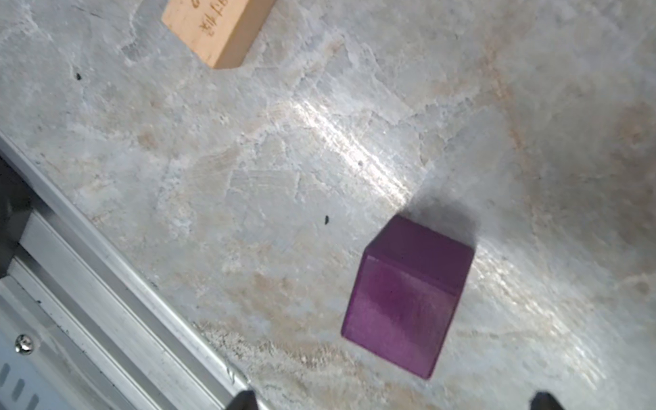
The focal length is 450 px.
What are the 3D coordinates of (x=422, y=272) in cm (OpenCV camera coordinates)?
(2.7, 1.7, 12.7)

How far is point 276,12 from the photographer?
0.15 meters

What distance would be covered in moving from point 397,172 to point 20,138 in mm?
174

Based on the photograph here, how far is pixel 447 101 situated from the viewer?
0.437 ft

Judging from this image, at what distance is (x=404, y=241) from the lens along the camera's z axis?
0.456 feet

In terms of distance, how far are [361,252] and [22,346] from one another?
208mm

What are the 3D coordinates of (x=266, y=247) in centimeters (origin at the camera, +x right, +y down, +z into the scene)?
(-2.1, 1.4, 17.9)

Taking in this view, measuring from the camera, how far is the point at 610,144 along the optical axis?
0.12m

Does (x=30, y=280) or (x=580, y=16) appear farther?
(x=30, y=280)

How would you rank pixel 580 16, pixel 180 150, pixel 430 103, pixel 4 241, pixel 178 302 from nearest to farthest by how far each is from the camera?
pixel 580 16, pixel 430 103, pixel 180 150, pixel 178 302, pixel 4 241

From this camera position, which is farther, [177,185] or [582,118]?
[177,185]

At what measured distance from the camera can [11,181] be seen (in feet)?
0.76

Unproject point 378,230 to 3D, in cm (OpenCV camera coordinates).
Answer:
(1.8, 0.8, 15.7)

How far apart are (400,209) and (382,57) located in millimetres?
46

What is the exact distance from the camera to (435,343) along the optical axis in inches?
5.10

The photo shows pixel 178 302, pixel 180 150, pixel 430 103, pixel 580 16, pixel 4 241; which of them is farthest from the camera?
pixel 4 241

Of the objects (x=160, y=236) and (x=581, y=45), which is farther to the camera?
(x=160, y=236)

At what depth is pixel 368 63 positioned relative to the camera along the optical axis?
0.463 feet

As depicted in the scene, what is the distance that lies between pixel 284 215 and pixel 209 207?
0.03 meters

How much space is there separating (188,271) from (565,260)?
145 millimetres

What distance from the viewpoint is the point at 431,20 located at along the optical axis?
0.423 ft

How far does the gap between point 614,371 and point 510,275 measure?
0.136 ft

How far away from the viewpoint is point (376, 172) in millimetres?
150
